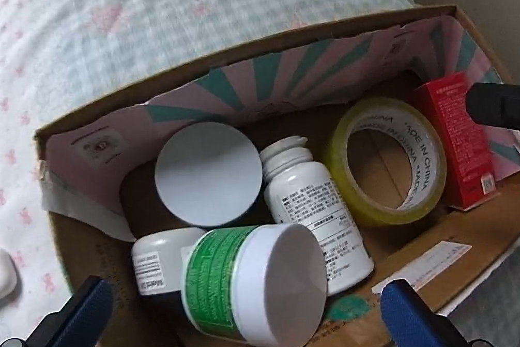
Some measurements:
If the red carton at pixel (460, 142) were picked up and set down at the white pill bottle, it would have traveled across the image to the left.
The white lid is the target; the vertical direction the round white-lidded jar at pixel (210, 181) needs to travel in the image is down.
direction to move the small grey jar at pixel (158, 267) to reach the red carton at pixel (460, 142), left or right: right
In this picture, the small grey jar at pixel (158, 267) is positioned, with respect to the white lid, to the left.
